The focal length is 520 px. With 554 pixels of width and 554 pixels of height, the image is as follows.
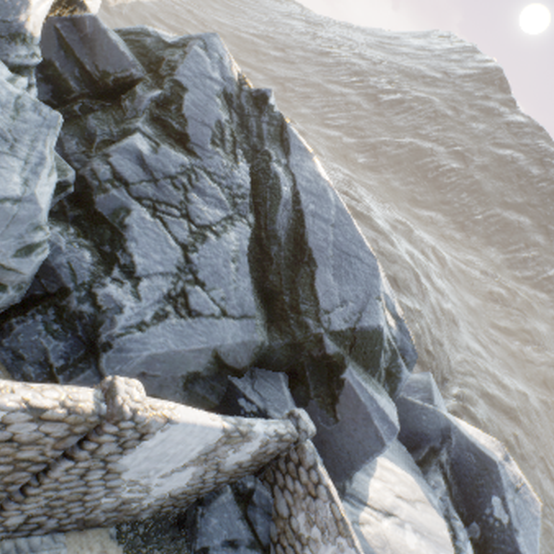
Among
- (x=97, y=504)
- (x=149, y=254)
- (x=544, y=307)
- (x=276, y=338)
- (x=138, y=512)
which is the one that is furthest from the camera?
(x=544, y=307)

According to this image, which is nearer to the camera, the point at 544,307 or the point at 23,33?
the point at 23,33

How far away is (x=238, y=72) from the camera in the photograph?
18019 millimetres

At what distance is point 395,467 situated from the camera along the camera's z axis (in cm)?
1858

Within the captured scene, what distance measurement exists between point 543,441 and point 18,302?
45.4 metres

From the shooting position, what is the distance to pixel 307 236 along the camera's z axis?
1672 centimetres

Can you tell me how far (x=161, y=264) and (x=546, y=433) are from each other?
45.7 meters

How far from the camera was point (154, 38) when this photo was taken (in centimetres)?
1887

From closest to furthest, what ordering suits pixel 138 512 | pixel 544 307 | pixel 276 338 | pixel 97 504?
pixel 97 504 < pixel 138 512 < pixel 276 338 < pixel 544 307

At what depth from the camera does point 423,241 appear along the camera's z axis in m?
59.0

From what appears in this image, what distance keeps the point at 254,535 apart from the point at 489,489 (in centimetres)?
1072

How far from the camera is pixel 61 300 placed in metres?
12.1

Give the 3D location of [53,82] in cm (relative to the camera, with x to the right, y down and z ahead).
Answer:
(-691, -616, 1658)

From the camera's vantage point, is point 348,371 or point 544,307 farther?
point 544,307

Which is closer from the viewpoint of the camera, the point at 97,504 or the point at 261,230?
the point at 97,504

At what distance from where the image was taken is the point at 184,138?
15200 mm

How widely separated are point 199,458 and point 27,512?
307 centimetres

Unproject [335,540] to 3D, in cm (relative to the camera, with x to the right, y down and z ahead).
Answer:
(139, 556, 1263)

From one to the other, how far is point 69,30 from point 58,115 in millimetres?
5890

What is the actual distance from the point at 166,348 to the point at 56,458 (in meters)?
3.82

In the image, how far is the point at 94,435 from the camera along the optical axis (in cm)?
843

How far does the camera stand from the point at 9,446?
7.79m

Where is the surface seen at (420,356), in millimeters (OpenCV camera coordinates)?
(9683, 5041, 35378)
